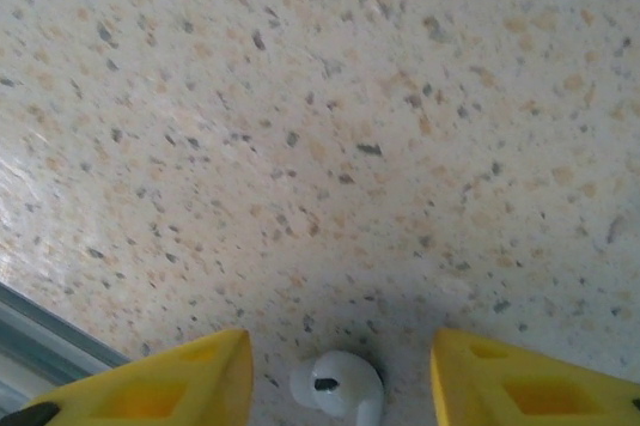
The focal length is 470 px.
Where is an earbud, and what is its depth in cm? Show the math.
Position in the image: (336, 383)
Edges: (305, 361), (380, 418)
Size in the image = √((380 - 305)² + (418 - 361)²) = 94 px
Real size ≈ 2.6 cm
Distance from the camera = focal length × real size / size in the image = 470 × 2.6 / 94 = 13.0 cm
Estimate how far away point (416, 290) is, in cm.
11.3
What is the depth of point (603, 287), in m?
0.102
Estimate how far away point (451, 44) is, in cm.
9.3
